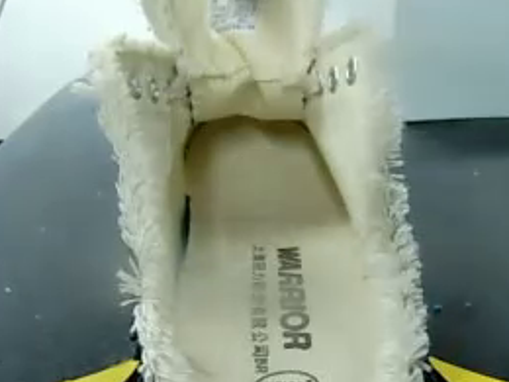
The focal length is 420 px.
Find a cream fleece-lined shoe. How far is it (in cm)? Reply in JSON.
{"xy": [253, 128], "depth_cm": 19.2}
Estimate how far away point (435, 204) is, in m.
0.227
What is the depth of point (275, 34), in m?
0.166
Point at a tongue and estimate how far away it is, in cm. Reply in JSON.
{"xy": [239, 10], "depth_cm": 16.1}
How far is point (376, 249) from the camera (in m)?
0.102
